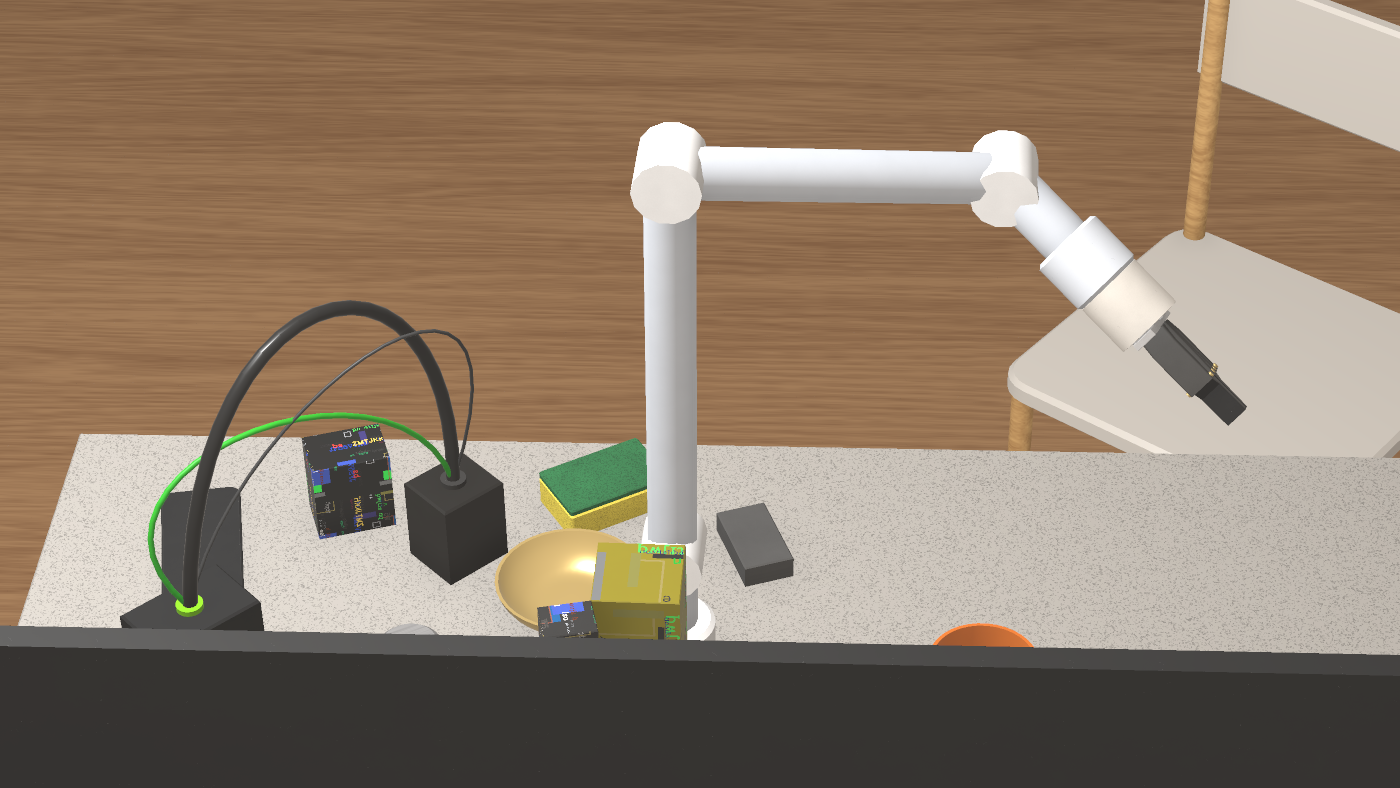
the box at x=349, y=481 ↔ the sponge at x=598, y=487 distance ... 23 centimetres
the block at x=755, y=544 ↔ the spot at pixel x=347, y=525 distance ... 37 centimetres
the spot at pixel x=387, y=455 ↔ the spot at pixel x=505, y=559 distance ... 15 centimetres
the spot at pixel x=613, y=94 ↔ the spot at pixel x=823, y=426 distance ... 94 centimetres
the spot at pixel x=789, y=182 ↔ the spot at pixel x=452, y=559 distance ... 54 centimetres
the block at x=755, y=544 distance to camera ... 268 centimetres
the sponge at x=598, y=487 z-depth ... 273 centimetres
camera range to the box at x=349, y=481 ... 270 centimetres
